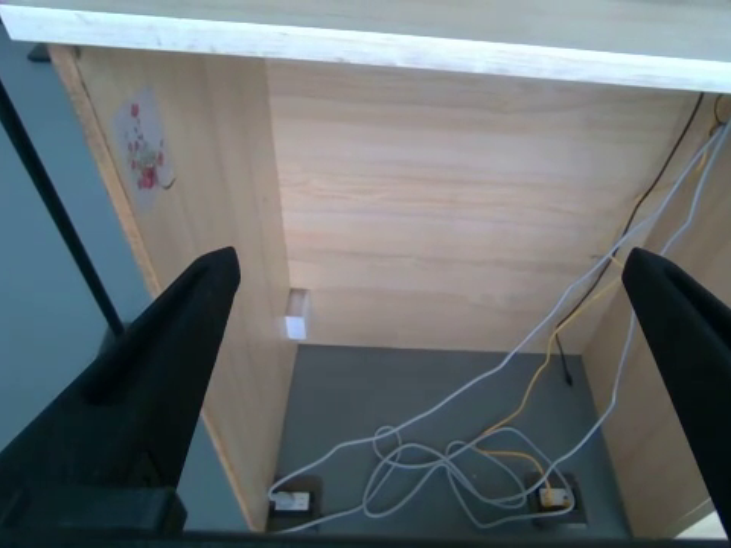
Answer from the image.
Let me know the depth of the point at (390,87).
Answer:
32.9 in
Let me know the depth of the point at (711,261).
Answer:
33.3 in
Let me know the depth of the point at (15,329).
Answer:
50.3 in
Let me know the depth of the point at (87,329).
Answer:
50.5 in
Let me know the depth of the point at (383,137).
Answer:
35.5 in
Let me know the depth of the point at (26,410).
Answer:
46.0 in
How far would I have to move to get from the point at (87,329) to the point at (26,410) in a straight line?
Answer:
8.3 in
